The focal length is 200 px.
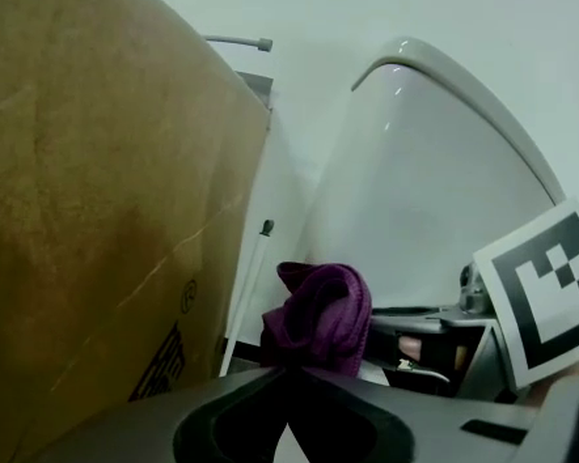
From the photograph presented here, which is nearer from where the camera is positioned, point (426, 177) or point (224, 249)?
point (426, 177)

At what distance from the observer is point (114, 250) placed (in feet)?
0.214

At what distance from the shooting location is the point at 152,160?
2.94 inches

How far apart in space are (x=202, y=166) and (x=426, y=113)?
0.520 ft

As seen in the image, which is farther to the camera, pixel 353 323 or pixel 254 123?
pixel 254 123

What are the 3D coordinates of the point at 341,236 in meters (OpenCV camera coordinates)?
(0.043, 0.003, 0.162)

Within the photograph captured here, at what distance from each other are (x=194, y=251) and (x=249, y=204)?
8.37 inches

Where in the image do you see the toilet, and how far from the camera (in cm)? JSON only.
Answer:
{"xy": [427, 171], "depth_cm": 13.4}

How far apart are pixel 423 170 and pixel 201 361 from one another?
1.167 ft

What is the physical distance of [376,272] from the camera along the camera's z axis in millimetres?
170

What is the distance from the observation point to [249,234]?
38.3 centimetres

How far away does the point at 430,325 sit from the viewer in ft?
0.298

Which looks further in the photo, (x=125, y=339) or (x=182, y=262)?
(x=182, y=262)

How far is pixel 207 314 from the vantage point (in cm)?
24.4

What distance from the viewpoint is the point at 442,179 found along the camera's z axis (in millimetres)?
134

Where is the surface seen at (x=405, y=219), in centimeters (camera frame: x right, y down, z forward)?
(9.4, -1.3, 15.0)

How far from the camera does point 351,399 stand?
5.8cm

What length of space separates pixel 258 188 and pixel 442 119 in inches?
11.35
